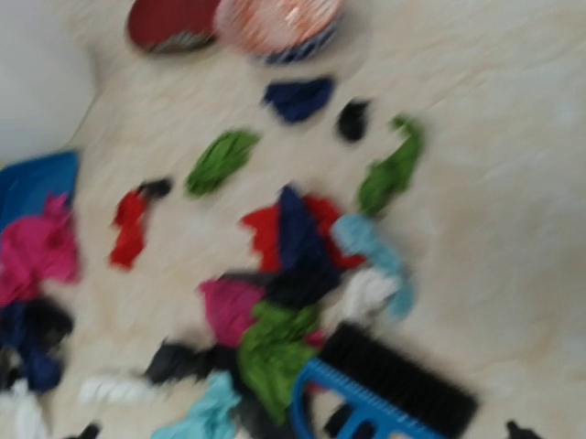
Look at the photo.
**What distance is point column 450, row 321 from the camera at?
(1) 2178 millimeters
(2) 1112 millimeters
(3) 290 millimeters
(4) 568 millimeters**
3

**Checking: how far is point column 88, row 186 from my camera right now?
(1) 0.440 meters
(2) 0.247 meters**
1

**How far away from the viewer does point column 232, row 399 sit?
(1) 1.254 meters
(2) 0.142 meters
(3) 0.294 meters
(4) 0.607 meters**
3

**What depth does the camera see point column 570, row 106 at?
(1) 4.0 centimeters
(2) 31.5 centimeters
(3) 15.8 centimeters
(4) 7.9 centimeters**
2

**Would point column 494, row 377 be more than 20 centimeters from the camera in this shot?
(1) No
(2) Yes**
2

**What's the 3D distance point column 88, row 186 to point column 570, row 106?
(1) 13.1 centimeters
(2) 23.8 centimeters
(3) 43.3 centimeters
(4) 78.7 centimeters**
3

